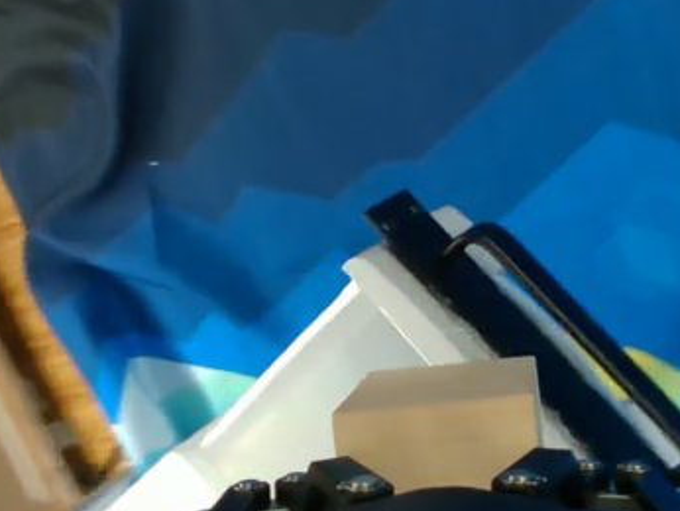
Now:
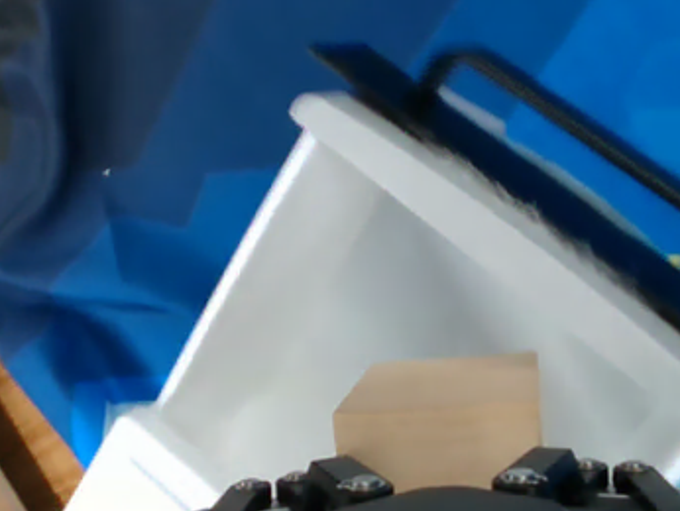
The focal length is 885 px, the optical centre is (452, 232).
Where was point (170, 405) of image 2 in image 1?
[211, 445]
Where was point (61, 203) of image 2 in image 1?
[109, 185]
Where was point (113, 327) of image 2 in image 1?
[139, 293]
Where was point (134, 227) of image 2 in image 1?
[172, 217]
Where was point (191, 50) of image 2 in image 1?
[246, 79]
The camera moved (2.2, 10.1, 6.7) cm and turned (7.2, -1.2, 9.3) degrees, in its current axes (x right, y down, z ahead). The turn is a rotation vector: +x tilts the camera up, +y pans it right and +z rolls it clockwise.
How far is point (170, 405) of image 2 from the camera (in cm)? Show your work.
Same point in image 1: (211, 445)
Lens distortion: small
With the camera's turn undone = (211, 445) rotated by (-7.2, 1.2, -9.3) degrees = (269, 602)
Disparity in y = 602 - 405 = 197 px
Pixels from centre = 602 - 232 = 370 px
Depth = (focal length * move down - pixels from centre * move ahead) / disparity = (885 * 10.1 - 370 * 6.7) / 197 = (8938.5 - 2479) / 197 = 6459.5 / 197 = 32.8 cm
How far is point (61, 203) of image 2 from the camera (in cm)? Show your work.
Same point in image 1: (109, 185)
Lens distortion: small
With the camera's turn undone = (109, 185) rotated by (-7.2, 1.2, -9.3) degrees = (134, 350)
Disparity in y = 350 - 203 = 147 px
Pixels from centre = 350 - 232 = 118 px
Depth = (focal length * move down - pixels from centre * move ahead) / disparity = (885 * 10.1 - 118 * 6.7) / 147 = (8938.5 - 790.6) / 147 = 8147.9 / 147 = 55.4 cm
